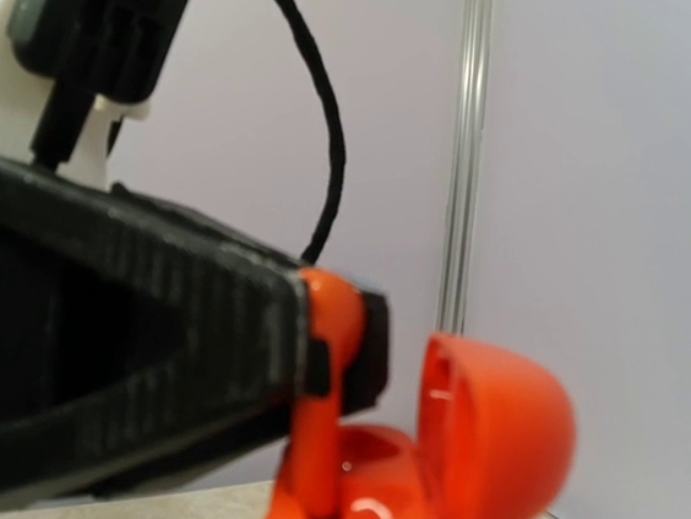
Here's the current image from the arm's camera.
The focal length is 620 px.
depth of pixel (542,351)
Use cm. Reply in plain English.
It's about 83.0 centimetres away.
Please give distance of pixel (400,63) from pixel (402,80). Use cm. Reply in plain English.
Just about 2.5 centimetres.
In this image, which is closer: pixel (675,498) or pixel (553,123)? Reply in plain English.
Pixel (675,498) is closer.
